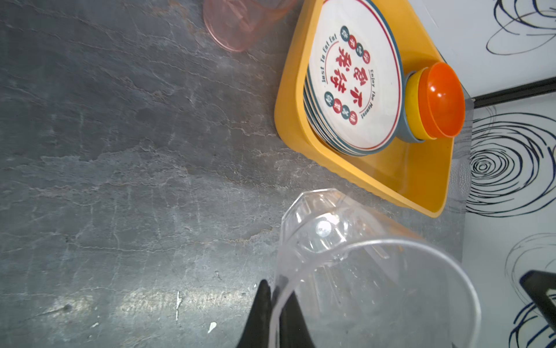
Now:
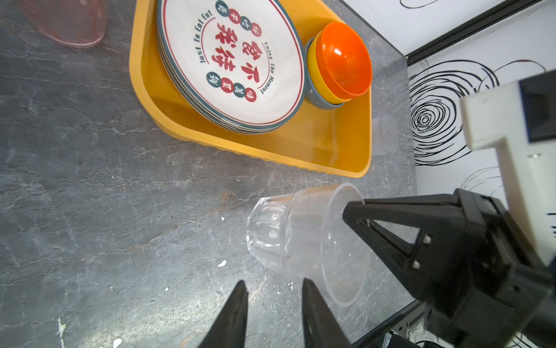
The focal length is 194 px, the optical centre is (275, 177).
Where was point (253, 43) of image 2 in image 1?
[362, 69]
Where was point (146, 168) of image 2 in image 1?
[259, 169]
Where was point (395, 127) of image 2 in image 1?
[454, 169]
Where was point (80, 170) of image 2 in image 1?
[214, 161]
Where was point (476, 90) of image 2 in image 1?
[550, 149]
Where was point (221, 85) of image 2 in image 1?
[333, 105]
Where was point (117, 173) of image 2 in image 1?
[238, 169]
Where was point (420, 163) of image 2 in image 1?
[469, 210]
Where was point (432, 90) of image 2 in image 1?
[497, 139]
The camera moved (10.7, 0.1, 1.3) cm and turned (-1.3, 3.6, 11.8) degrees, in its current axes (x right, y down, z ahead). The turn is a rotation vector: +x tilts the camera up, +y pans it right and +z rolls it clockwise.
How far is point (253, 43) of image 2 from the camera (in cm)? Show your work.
Match in image 1: (362, 69)
Lens distortion: small, but non-square pixels can throw off triangulation
Depth by eye ≈ 27.5 cm
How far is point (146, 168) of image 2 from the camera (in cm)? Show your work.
Match in image 1: (259, 169)
Lens distortion: small
Without the rotation = (259, 169) rotated by (1.3, -3.6, -11.8) degrees = (245, 169)
Parallax in x = 245 - 146 = 99 px
Pixels from centre = 245 - 275 = -30 px
Depth = (focal length * move right - pixels from centre * move ahead) / parallax = (194 * 10.7 - (-30) * 1.3) / 99 = (2075.8 - (-39)) / 99 = 2114.8 / 99 = 21.4 cm
